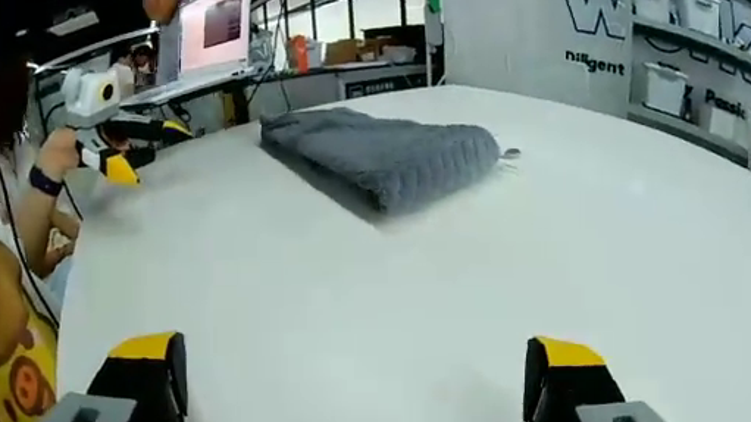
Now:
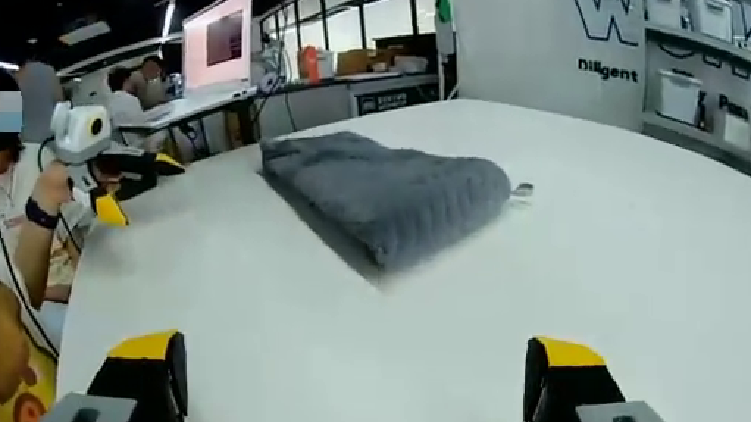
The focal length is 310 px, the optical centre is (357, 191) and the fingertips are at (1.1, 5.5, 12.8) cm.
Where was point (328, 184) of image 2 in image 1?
[330, 146]
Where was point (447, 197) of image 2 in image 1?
[443, 155]
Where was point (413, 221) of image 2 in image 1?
[414, 171]
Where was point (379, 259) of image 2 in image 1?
[383, 202]
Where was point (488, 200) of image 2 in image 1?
[480, 160]
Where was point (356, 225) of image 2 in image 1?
[359, 174]
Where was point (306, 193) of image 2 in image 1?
[309, 155]
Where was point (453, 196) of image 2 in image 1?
[449, 155]
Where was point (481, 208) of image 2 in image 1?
[474, 166]
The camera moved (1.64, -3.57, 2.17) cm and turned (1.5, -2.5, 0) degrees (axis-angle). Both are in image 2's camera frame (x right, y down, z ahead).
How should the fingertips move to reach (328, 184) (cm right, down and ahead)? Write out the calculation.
In image 1: (330, 146)
Lens distortion: small
Without the rotation = (330, 146) rotated by (-1.5, 2.5, 0) degrees = (344, 154)
Parallax in y = 154 − 184 = -30 px
Pixels from centre = 154 − 191 = -37 px
Depth = (focal length × move down − pixels from centre × move ahead) ÷ parallax = (310 × (-3.57) − (-37) × 2.17) ÷ (-30) = (-1106.7 − (-80.29)) ÷ (-30) = -1026.41 ÷ (-30) = 34.2 cm
Right of the camera = (x − centre x) × depth ÷ focal length = (328 − 357) × 34.2 ÷ 310 = -3.2 cm
Down from the camera = (y − centre y) × depth ÷ focal length = (184 − 191) × 34.2 ÷ 310 = -0.8 cm
From the fingertips = (right, down, depth) − fingertips = (-3.2, -0.8, 34.2) − (1.1, 5.5, 12.8) = (-4.3, -6.3, 21.4) cm
Between the fingers? no
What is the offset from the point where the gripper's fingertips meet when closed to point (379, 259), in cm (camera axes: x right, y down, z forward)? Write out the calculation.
In image 1: (383, 202)
Lens distortion: small
Without the rotation = (383, 202) rotated by (-1.5, 2.5, 0) degrees = (397, 210)
Parallax in y = 210 − 259 = -49 px
Pixels from centre = 210 − 191 = 19 px
Depth = (focal length × move down − pixels from centre × move ahead) ÷ parallax = (310 × (-3.57) − 19 × 2.17) ÷ (-49) = (-1106.7 − 41.23) ÷ (-49) = -1147.93 ÷ (-49) = 23.4 cm
Right of the camera = (x − centre x) × depth ÷ focal length = (379 − 357) × 23.4 ÷ 310 = 1.7 cm
Down from the camera = (y − centre y) × depth ÷ focal length = (259 − 191) × 23.4 ÷ 310 = 5.1 cm
From the fingertips = (right, down, depth) − fingertips = (1.7, 5.1, 23.4) − (1.1, 5.5, 12.8) = (0.6, -0.4, 10.6) cm
Between the fingers? no
